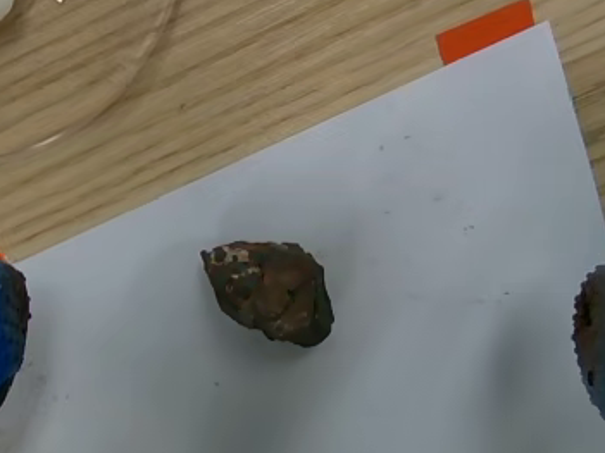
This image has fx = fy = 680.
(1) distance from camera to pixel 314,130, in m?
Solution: 0.14 m or so.
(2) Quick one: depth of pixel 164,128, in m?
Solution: Roughly 0.13 m from the viewpoint.
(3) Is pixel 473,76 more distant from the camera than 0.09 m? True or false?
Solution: true
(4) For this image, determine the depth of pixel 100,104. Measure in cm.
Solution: 13 cm.
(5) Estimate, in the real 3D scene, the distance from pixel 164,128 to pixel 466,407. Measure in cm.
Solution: They're about 9 cm apart.
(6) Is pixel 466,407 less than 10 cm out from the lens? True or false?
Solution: false
